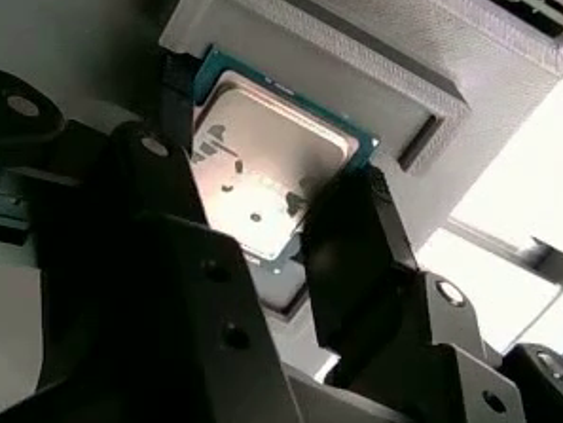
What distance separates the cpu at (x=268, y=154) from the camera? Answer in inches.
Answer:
5.7 inches.
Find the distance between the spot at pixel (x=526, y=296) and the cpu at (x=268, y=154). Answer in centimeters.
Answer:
8.6 centimeters.
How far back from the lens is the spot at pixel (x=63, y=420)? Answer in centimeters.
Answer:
7.1 centimeters.
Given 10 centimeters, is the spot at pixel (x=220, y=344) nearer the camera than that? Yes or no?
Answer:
Yes.
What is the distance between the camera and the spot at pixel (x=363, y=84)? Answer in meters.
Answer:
0.143 meters.
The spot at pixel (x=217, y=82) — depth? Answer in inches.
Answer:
5.4 inches.
